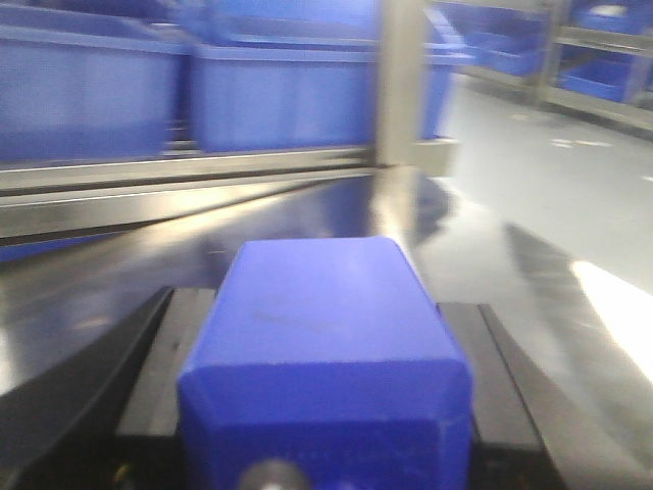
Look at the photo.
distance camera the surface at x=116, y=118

0.687 meters.

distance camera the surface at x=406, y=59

0.765 meters.

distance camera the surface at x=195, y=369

0.073 meters.

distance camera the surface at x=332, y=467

0.071 meters.

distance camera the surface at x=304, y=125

0.804 meters.

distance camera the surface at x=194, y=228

0.641 meters.

